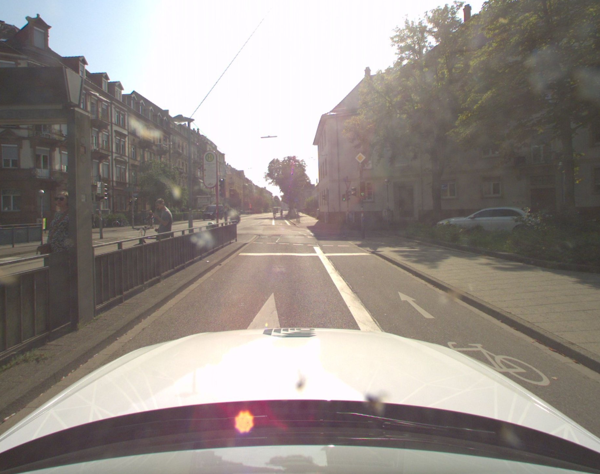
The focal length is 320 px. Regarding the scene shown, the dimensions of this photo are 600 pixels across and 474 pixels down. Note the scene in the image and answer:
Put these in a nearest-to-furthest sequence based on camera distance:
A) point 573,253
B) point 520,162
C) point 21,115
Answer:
point 21,115
point 573,253
point 520,162

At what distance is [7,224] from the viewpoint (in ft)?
85.4

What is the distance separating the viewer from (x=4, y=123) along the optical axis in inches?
145

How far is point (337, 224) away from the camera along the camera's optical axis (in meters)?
29.1

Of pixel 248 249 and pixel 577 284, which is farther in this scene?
pixel 248 249

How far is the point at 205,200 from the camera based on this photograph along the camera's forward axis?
62.9 meters

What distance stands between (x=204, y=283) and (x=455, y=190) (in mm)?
25133

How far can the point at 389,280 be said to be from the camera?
7063mm

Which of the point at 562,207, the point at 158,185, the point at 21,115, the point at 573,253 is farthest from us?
the point at 158,185

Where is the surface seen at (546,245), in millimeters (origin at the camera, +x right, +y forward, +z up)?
(5501, 7383, -164)

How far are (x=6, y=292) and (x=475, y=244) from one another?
40.3ft

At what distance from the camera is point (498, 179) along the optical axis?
24304 mm

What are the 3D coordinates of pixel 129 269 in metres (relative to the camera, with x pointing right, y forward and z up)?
(-2.79, 5.12, -0.52)

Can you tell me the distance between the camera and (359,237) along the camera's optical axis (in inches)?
690

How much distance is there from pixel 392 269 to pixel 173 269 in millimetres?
5413

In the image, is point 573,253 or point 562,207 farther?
point 562,207

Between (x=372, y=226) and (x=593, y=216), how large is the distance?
13.7 metres

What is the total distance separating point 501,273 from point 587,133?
2124 cm

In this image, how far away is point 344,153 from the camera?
96.9 ft

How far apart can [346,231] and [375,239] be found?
482 centimetres

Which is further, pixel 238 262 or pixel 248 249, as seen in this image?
pixel 248 249

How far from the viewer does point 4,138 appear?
25.3 m

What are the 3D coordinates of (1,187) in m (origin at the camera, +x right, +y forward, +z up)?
(-25.70, 25.64, 4.19)
